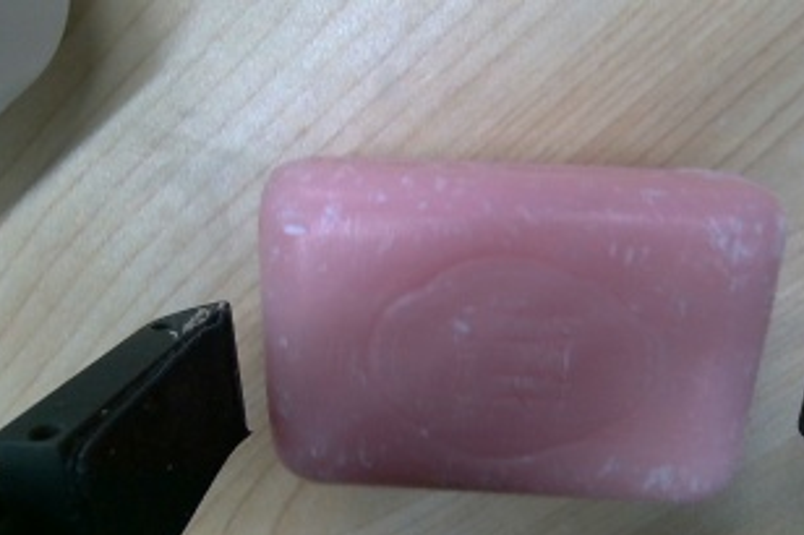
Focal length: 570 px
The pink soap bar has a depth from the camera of 2.5 inches.
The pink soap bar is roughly 2.4 inches across.
